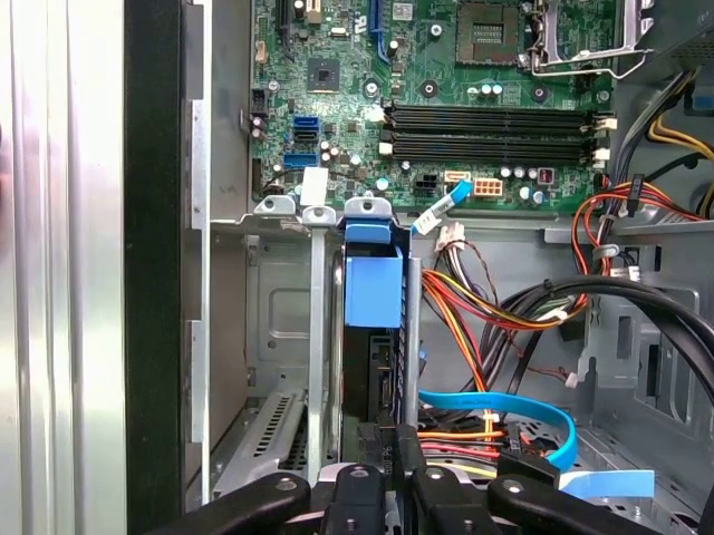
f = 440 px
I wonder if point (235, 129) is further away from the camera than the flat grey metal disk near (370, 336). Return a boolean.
true
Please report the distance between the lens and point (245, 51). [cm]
29.4 cm
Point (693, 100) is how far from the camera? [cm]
31.1 cm
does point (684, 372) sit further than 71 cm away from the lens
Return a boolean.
false
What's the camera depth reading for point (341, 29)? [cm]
29.7 cm
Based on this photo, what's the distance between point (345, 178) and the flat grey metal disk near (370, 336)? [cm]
16.1 cm
